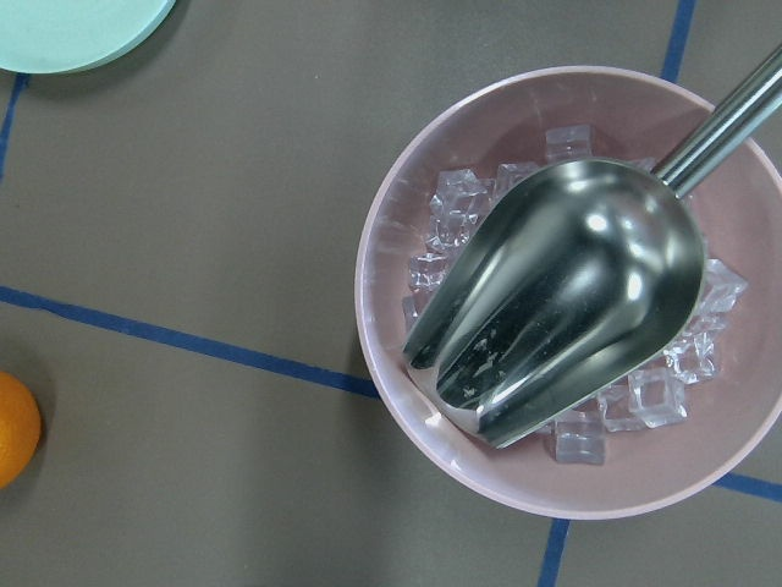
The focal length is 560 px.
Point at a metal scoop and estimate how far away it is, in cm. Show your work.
Position in the image: (574, 284)
Edge pixels: (566, 162), (673, 336)
Size in the image = √((673 - 566)² + (336 - 162)²) = 204 px
Physical size ≈ 9.0 cm
Depth = focal length · physical size / size in the image = 560 · 9.0 / 204 = 24.7 cm
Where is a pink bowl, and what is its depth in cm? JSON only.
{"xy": [642, 115], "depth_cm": 27.7}
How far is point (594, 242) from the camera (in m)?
0.25
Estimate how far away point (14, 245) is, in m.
0.36
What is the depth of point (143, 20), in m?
0.36
